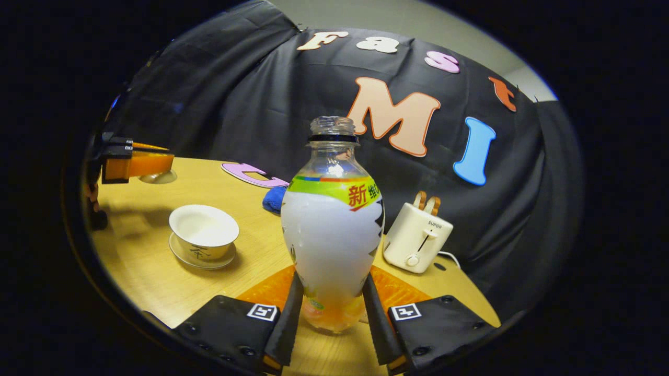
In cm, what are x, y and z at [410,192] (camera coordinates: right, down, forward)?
(29.1, 0.1, 60.7)

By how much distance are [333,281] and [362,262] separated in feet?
0.073

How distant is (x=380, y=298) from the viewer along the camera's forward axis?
81 mm

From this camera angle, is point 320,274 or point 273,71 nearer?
point 320,274

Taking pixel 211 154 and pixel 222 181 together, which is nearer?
pixel 222 181

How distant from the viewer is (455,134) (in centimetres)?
51.9

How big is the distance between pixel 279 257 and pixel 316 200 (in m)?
0.237

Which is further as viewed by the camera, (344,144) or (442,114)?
(442,114)

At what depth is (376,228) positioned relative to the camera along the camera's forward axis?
8.1 cm

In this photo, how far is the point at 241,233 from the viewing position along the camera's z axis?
278 millimetres

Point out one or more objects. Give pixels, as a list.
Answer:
- water bottle [332, 230]
- open teacup [204, 230]

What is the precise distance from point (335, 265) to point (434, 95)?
2.758ft

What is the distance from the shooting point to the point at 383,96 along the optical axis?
0.626 meters

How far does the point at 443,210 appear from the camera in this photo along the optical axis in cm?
54.4

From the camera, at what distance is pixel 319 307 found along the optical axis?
9.8 cm

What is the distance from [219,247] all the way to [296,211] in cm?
14.6

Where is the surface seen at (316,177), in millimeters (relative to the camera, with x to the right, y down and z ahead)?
(-9, -8, 78)

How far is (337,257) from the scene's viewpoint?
7.6 centimetres
